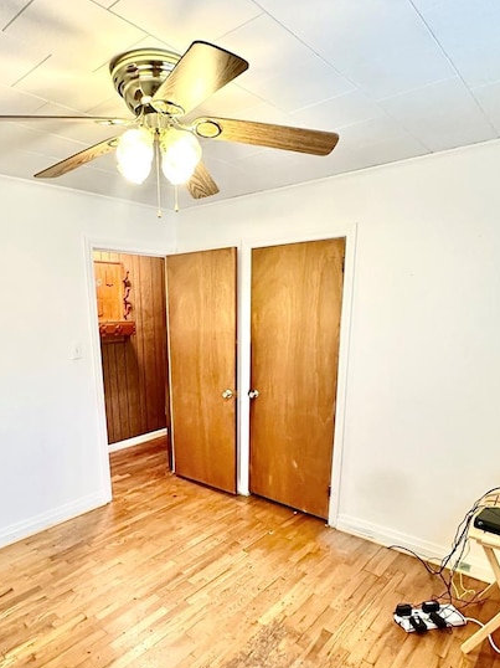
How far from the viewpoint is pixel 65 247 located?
2.90 meters

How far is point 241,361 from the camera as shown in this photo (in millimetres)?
3317

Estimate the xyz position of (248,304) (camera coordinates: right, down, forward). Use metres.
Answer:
(-0.03, -0.18, 3.28)

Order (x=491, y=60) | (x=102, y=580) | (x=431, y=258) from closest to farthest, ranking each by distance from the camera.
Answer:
(x=491, y=60)
(x=102, y=580)
(x=431, y=258)

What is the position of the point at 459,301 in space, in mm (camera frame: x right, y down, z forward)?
(1135, -137, 2476)

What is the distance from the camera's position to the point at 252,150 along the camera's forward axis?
2.36 m

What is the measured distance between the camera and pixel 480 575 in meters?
2.34

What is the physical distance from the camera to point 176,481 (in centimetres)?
361

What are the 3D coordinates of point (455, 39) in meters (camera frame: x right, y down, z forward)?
(0.61, -0.87, 1.54)

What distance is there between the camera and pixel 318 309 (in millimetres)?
2963

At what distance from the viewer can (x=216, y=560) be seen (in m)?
2.38

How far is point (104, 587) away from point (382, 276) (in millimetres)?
2500

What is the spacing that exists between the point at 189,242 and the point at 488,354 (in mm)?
2377

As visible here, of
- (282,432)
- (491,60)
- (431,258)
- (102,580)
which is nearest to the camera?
(491,60)

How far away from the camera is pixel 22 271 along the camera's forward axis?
266 cm

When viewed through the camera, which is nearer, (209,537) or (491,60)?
(491,60)

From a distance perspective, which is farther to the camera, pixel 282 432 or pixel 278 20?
pixel 282 432

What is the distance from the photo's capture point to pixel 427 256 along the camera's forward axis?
8.47 ft

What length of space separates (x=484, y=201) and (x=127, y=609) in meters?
2.85

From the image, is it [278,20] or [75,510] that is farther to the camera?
[75,510]

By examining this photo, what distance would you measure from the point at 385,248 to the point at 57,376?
2.33 meters

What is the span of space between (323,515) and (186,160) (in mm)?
2549

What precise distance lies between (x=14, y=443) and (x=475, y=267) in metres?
3.00
